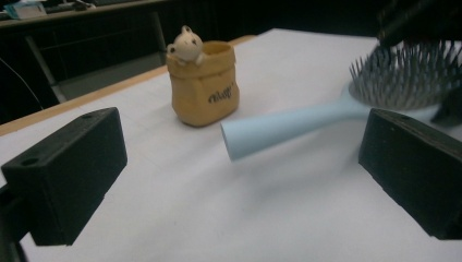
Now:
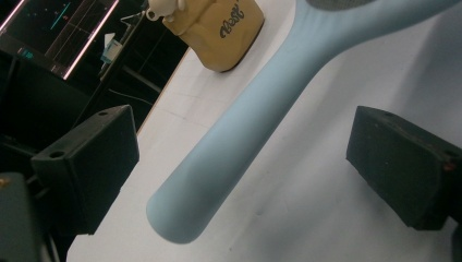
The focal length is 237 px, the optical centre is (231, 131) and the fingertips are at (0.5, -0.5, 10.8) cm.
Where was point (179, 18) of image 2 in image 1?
[189, 67]
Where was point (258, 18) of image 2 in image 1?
[235, 104]
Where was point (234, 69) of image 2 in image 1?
[199, 129]
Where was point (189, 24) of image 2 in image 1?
[192, 76]
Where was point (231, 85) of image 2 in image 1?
[194, 140]
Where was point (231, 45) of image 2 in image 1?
[210, 111]
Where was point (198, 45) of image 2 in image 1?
[187, 95]
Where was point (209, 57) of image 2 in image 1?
[188, 107]
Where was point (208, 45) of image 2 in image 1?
[196, 100]
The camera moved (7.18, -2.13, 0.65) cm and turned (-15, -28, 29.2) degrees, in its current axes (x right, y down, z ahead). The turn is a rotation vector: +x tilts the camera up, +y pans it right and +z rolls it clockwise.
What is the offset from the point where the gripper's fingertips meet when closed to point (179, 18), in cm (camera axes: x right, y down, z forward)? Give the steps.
Same point in image 1: (189, 67)
Lens distortion: small
Without the rotation = (189, 67) rotated by (15, 28, -29.2) degrees = (258, -2)
Parallax in x = 258 - 179 = 79 px
Pixels from centre = 258 - 231 = 27 px
Depth = (focal length * move right - pixels from centre * move ahead) / parallax = (237 * 7.18 - 27 * 0.65) / 79 = (1701.66 - 17.55) / 79 = 1684.11 / 79 = 21.3 cm
Right of the camera = (x - centre x) * depth / focal length = (179 - 231) * 21.3 / 237 = -4.7 cm
Down from the camera = (y - centre y) * depth / focal length = (18 - 131) * 21.3 / 237 = -10.2 cm
Offset = (right, down, depth) - fingertips = (-4.7, -10.2, 21.3) - (0.5, -0.5, 10.8) = (-5.2, -9.7, 10.5) cm
Is that point where the fingertips would close? no
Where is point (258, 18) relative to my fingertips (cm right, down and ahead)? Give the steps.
Same point in image 1: (235, 104)
Lens distortion: small
Without the rotation = (235, 104) rotated by (15, 28, -29.2) degrees = (326, 0)
Parallax in x = 326 - 258 = 68 px
Pixels from centre = 326 - 231 = 95 px
Depth = (focal length * move right - pixels from centre * move ahead) / parallax = (237 * 7.18 - 95 * 0.65) / 68 = (1701.66 - 61.75) / 68 = 1639.91 / 68 = 24.1 cm
Right of the camera = (x - centre x) * depth / focal length = (258 - 231) * 24.1 / 237 = 2.7 cm
Down from the camera = (y - centre y) * depth / focal length = (18 - 131) * 24.1 / 237 = -11.5 cm
Offset = (right, down, depth) - fingertips = (2.7, -11.5, 24.1) - (0.5, -0.5, 10.8) = (2.2, -11.0, 13.3) cm
Is that point where the fingertips would close? no
